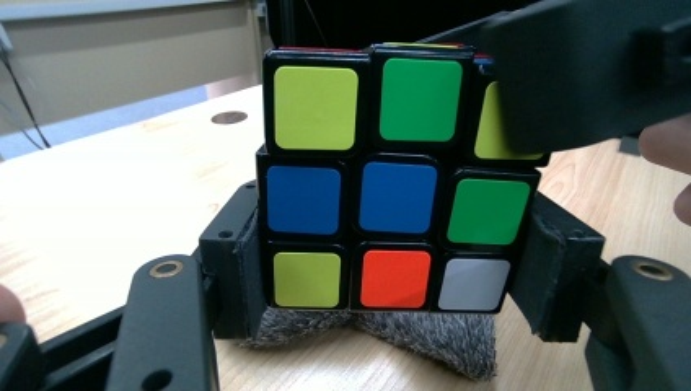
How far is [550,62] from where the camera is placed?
68 millimetres

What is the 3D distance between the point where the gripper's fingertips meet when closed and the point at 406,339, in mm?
109

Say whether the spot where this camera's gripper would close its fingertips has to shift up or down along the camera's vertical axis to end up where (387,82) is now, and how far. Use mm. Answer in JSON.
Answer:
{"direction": "up", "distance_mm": 24}

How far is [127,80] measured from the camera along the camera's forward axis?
1419mm

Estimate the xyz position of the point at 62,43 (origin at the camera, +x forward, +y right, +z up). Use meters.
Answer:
(1.224, -0.985, 0.531)

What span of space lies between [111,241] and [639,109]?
0.315 metres

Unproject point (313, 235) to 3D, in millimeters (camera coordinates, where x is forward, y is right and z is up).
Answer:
(83, -7, -9)

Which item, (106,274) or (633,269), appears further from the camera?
(106,274)

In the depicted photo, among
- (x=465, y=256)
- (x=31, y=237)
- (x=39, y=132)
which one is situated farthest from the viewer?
(x=39, y=132)

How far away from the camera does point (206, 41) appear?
1615 millimetres

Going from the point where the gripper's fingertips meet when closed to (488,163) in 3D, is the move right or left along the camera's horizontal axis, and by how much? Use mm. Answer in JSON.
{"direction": "right", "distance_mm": 21}

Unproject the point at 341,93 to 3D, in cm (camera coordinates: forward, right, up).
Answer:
(7.0, -0.1, 2.0)

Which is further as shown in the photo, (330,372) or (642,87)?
(330,372)

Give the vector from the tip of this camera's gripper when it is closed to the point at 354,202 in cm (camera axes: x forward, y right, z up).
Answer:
(-3.1, -0.8, 0.0)

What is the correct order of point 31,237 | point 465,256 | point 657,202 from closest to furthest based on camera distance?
point 465,256
point 31,237
point 657,202

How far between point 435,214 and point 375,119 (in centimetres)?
2.6

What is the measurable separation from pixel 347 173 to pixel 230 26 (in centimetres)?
187.3

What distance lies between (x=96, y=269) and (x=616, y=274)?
290mm

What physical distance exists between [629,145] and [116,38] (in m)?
1.618

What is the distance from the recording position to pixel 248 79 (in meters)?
1.851

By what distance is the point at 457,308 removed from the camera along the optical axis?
0.292 feet

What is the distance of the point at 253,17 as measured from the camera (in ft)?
5.639

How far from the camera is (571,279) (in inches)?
2.74

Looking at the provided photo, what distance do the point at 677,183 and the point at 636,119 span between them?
14.88 inches

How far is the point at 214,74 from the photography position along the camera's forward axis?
169.9cm

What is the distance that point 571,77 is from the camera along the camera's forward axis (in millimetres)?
66

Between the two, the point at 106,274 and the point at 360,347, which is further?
the point at 106,274
